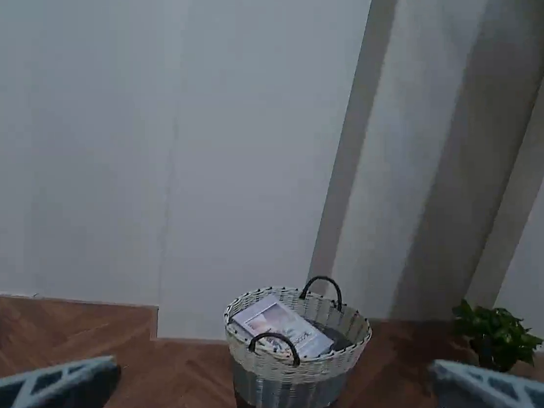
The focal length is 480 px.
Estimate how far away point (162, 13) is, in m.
1.395
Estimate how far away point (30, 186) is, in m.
1.546
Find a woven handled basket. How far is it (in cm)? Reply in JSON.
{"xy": [284, 394], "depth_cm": 122.7}
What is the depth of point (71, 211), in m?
1.604
